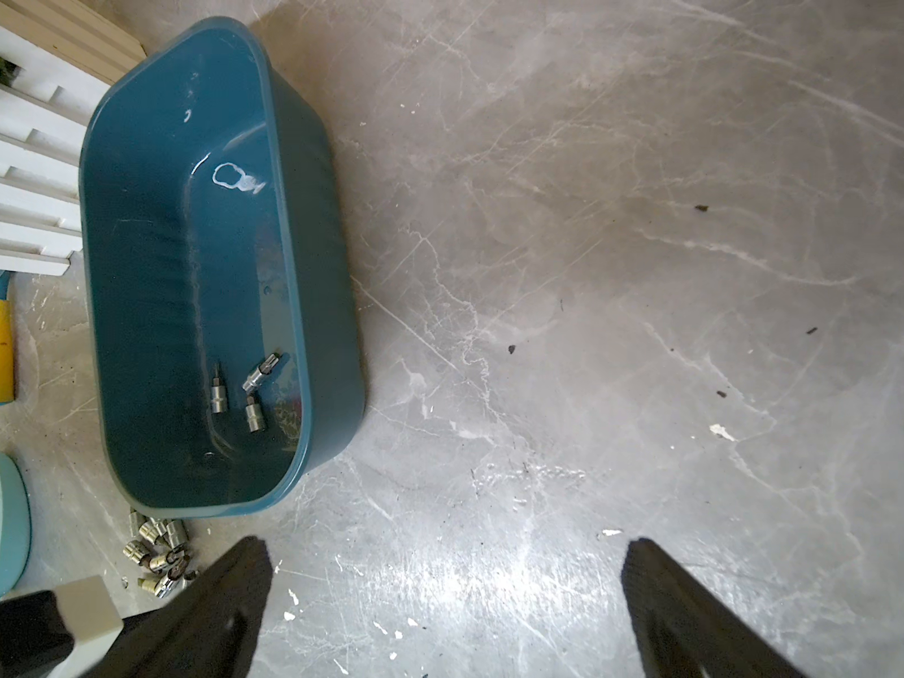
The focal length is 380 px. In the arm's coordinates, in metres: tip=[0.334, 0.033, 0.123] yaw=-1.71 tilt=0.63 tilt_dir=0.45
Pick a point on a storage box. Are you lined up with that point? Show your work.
Storage box: pixel (331, 293)
Going straight down, the gripper lands at: (523, 451)
Error right in the picture ≈ -0.101 m
Error up in the picture ≈ 0.080 m
Picture right, in the arm's axes = (cos(yaw), sin(yaw)) = (cos(-1.71), sin(-1.71)) = (-0.139, -0.990)
Picture up, in the arm's axes = (-sin(yaw), cos(yaw)) = (0.990, -0.139)
Move = error right · picture right + error up · picture up = -0.101 · (-0.139, -0.990) + 0.080 · (0.990, -0.139) = (0.093, 0.089) m
Goal = tip + move = (0.334, 0.033) + (0.093, 0.089) = (0.427, 0.122) m
Distance to move = √(0.093² + 0.089²) = 0.129 m
Lined up (within 0.02 m)? 0.129 ≥ 0.02, so no
